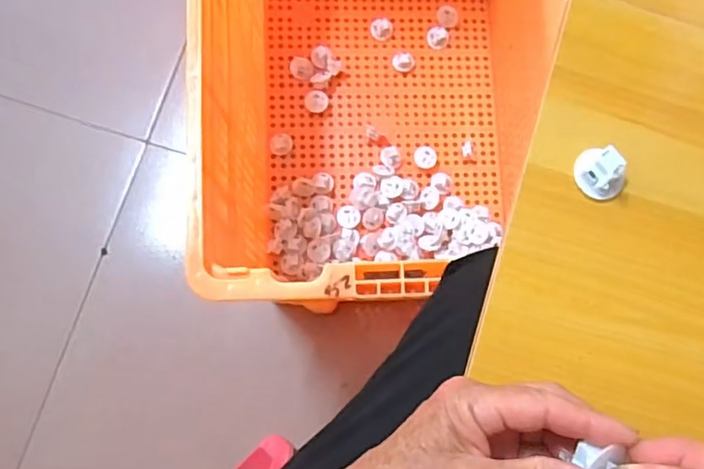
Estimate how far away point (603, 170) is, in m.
0.360
